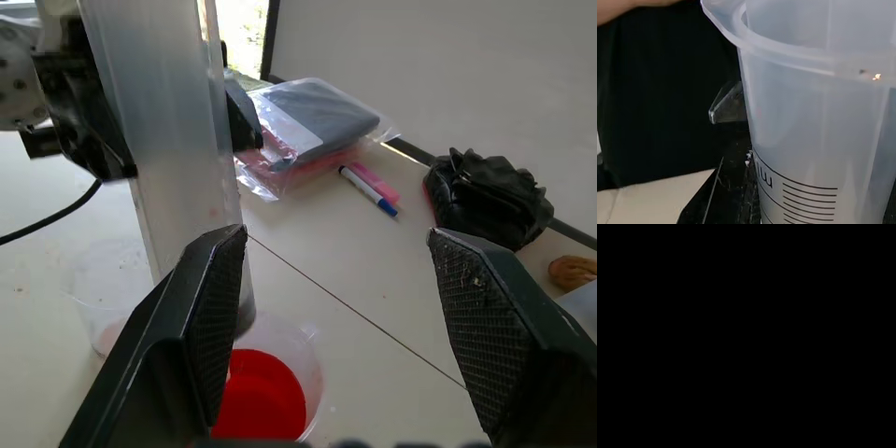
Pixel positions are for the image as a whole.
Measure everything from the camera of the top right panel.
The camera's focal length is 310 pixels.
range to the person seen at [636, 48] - 61 cm
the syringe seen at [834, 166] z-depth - 6 cm
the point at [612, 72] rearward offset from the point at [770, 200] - 55 cm
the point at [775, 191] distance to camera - 7 cm
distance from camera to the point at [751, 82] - 6 cm
